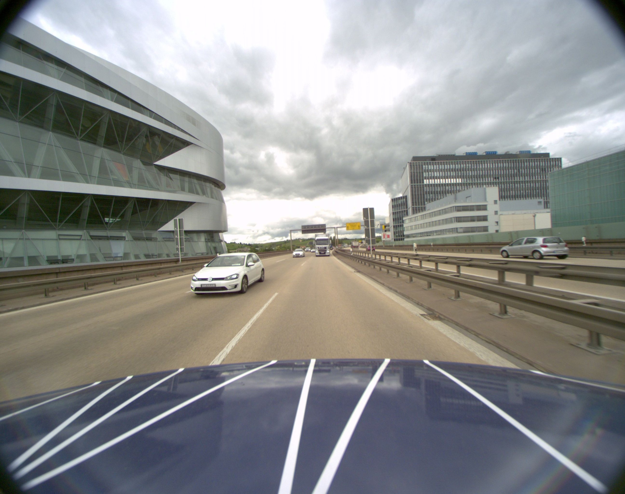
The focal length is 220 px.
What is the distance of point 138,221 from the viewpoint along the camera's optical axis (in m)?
41.4

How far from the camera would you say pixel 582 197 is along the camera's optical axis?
39630 millimetres

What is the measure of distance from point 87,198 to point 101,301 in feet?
125

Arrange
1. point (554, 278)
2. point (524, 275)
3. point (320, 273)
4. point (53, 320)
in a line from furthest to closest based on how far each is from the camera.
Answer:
point (320, 273), point (53, 320), point (524, 275), point (554, 278)

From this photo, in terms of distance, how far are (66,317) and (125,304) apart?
4.62 feet

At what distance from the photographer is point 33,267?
2871cm

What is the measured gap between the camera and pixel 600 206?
3740 centimetres

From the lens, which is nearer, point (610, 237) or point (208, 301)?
point (208, 301)

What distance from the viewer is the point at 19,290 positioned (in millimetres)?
6966

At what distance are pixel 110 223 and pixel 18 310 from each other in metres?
40.2

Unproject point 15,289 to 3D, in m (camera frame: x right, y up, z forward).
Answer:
(-9.34, -1.26, 6.86)

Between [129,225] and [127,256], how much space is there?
229 inches

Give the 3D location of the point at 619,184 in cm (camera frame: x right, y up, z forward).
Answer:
(4895, 1033, 3512)

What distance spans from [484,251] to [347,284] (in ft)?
77.9

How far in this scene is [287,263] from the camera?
23.9 meters

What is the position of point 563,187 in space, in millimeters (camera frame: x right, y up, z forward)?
(48070, 11973, 42210)

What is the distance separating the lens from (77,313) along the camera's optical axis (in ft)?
21.2

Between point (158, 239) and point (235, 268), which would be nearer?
point (235, 268)

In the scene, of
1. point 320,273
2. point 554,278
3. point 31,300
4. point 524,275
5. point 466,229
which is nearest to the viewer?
point 554,278

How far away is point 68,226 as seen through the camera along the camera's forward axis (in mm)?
32408

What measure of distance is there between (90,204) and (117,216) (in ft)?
13.2

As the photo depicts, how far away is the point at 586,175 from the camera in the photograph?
39075mm

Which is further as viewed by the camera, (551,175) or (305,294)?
(551,175)
